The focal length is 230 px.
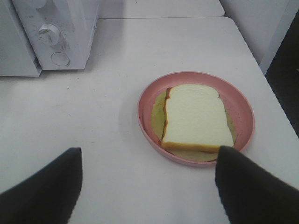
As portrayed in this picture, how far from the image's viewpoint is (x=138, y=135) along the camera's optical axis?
420 millimetres

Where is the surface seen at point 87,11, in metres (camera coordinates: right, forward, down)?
(-0.143, 0.543, -0.213)

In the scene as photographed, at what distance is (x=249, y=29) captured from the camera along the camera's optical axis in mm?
638

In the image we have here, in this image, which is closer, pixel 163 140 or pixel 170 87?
pixel 163 140

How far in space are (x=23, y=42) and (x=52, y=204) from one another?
45.8cm

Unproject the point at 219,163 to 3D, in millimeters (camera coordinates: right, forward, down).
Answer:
(35, 116, 30)

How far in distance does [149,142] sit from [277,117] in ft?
0.827

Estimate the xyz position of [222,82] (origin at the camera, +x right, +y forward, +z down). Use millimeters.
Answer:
(147, 472, -41)

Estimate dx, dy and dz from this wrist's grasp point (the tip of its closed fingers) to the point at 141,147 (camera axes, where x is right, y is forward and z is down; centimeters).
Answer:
(-1.4, 28.3, 4.5)

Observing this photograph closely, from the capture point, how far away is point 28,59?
0.493 metres

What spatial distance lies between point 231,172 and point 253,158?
0.324 metres

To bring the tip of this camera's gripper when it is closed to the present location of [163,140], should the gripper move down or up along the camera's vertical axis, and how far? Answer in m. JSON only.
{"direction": "down", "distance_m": 0.026}

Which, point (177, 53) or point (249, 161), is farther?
point (177, 53)

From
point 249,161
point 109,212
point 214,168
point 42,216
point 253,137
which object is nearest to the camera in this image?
point 42,216

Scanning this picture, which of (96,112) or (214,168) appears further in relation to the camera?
(96,112)

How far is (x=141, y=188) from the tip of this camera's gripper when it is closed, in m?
0.255

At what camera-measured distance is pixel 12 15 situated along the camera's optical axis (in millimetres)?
419

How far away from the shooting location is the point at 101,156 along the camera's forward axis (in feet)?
1.289

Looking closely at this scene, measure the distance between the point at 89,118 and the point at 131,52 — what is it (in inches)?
8.70

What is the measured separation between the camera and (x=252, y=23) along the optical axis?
0.618 metres

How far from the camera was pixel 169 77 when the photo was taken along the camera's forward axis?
48.1cm

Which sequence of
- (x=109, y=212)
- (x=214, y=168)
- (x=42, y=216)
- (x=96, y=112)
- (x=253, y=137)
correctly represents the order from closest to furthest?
(x=42, y=216), (x=109, y=212), (x=214, y=168), (x=253, y=137), (x=96, y=112)

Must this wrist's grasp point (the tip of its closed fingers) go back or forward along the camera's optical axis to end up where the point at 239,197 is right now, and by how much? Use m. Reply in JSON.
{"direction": "back", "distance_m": 0.024}

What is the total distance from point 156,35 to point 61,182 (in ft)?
1.931

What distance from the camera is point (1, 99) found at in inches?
18.94

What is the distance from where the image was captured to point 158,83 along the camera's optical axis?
473mm

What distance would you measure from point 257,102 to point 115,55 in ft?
1.120
